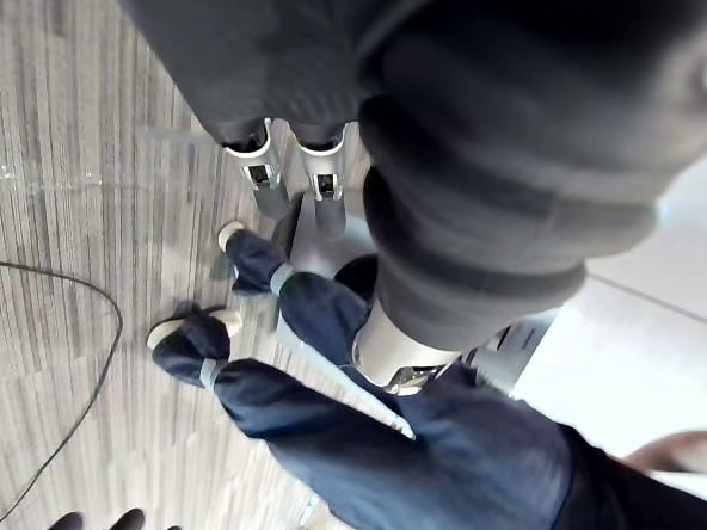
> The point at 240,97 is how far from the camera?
10.7 centimetres.
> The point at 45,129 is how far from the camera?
58.0 centimetres.
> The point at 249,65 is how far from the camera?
9.4 centimetres.
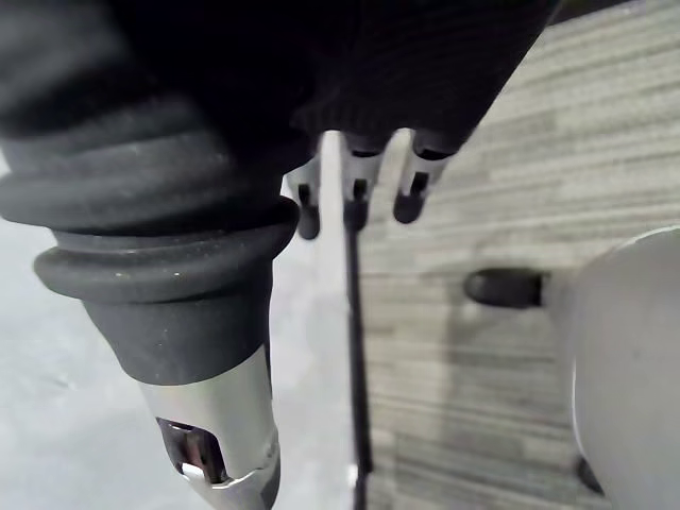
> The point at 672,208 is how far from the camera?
41.5 centimetres.
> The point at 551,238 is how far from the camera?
48.4 centimetres.
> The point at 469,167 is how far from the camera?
54.6 centimetres.
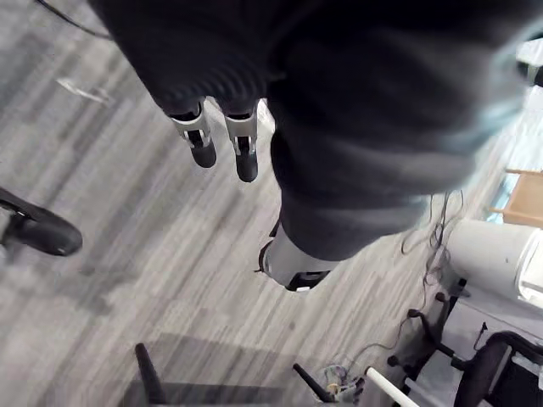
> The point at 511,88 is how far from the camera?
4.9 centimetres.
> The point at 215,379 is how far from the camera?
89.4 centimetres.
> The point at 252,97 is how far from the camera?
8.2 centimetres.
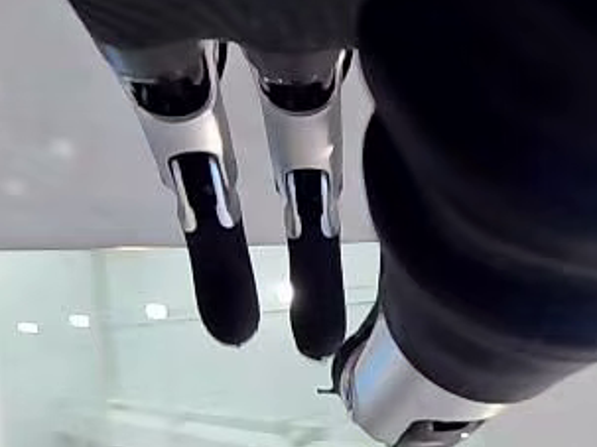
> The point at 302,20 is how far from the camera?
8.4 centimetres.
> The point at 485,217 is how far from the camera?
5.9 centimetres.
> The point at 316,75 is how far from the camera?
13.4 centimetres.
